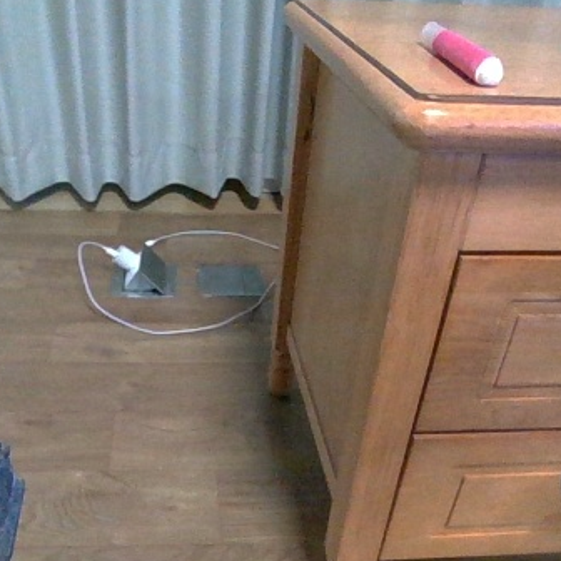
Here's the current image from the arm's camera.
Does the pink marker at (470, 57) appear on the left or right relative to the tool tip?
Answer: right
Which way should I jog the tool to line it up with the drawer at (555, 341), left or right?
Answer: right
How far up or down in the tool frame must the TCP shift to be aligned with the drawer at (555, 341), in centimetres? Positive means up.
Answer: -16.6
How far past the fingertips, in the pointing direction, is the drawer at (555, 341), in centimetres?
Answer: 31.9
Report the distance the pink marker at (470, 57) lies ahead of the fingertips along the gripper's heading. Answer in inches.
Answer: 13.4
